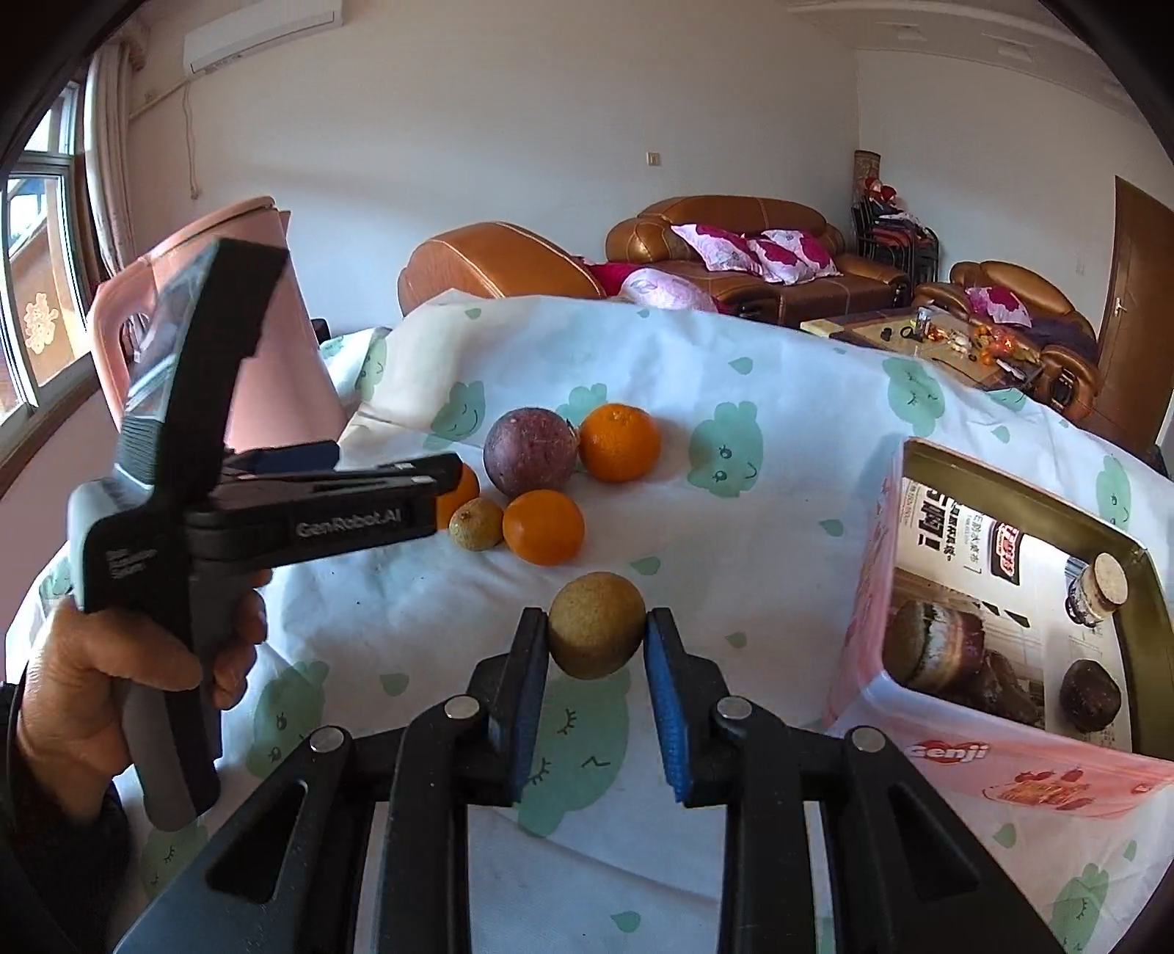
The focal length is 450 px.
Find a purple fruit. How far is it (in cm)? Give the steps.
Pixel: (532, 448)
Edge pixels: (483, 458), (577, 442)
Size in pixels = √((577 - 483)² + (458 - 442)²) = 95 px
True size ≈ 4.9 cm
Distance = focal length × true size / size in pixels = 450 × 4.9 / 95 = 23.2 cm
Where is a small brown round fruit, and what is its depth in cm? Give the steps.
Pixel: (596, 614)
Edge pixels: (597, 572), (597, 678)
Size in pixels = 678 - 572 = 106 px
True size ≈ 2.9 cm
Distance = focal length × true size / size in pixels = 450 × 2.9 / 106 = 12.3 cm
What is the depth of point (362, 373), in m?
0.351
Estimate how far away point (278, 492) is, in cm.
11.3
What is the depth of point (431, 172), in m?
1.662
